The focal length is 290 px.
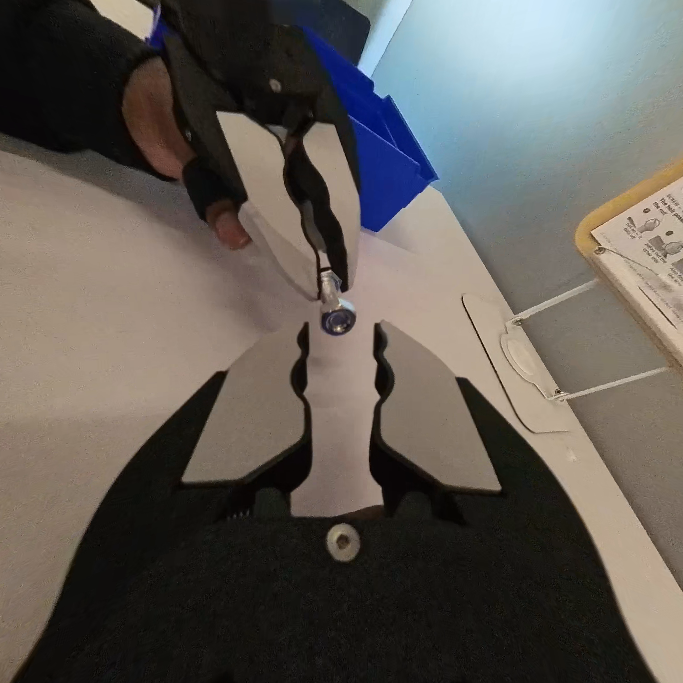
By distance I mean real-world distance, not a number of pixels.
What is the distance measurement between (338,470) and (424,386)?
0.435 ft

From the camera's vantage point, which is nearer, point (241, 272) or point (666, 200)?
point (241, 272)

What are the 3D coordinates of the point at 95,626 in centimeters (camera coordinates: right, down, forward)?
(-3.5, 4.1, 4.1)

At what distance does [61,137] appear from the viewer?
19.2 cm

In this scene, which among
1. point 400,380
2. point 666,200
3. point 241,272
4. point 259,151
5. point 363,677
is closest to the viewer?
point 363,677

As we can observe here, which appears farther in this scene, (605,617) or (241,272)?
(241,272)

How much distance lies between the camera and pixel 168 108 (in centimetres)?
15.1

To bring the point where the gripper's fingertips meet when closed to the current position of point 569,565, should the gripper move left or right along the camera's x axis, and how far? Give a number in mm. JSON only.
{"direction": "right", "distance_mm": 40}

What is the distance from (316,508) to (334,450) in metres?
0.037

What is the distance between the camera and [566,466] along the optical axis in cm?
36.7

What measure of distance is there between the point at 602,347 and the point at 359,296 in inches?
16.90

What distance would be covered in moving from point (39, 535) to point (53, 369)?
71mm

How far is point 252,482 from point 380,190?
35.6cm

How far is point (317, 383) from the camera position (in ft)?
0.721

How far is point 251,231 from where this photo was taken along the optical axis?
13.9 cm

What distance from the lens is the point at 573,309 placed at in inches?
19.52

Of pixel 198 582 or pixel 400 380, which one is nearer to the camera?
pixel 198 582

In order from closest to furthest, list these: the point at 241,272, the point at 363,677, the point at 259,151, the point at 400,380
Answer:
1. the point at 363,677
2. the point at 400,380
3. the point at 259,151
4. the point at 241,272

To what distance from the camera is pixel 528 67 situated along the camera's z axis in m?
0.600

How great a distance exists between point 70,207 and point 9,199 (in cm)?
2.6

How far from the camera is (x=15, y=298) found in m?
0.144

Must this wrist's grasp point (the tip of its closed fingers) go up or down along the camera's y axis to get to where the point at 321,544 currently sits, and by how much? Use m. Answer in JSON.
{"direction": "down", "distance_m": 0.045}

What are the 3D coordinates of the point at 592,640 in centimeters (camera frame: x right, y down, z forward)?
(3.4, 4.1, 3.9)

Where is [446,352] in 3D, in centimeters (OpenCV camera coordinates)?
(12.8, 1.4, 34.8)

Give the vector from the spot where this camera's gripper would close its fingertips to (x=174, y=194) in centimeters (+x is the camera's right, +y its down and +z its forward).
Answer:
(-13.8, -11.2, 9.5)

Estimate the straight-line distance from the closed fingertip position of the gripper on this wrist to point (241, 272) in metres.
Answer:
0.130

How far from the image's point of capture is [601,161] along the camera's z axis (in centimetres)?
48.6
